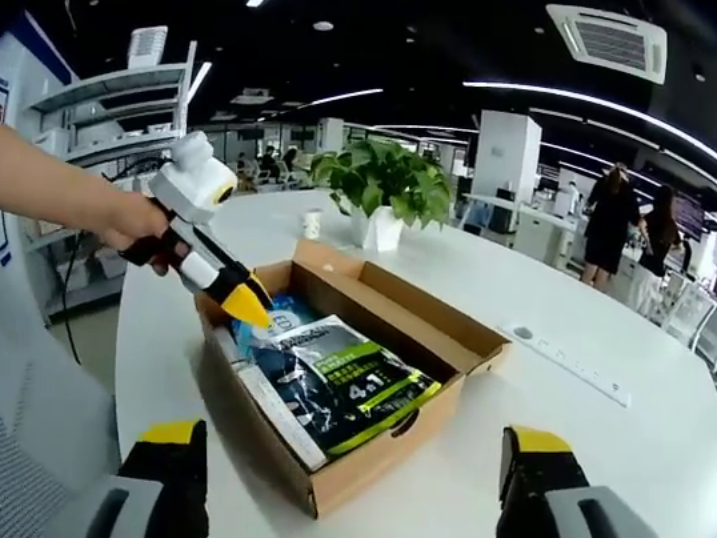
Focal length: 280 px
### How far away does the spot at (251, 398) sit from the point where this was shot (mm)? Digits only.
199

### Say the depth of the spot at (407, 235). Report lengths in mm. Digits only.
971

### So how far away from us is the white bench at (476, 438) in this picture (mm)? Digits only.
241

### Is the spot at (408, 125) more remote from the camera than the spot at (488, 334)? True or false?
True

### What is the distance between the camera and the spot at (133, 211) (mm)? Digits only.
206

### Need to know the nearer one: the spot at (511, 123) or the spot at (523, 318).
spot at (523, 318)

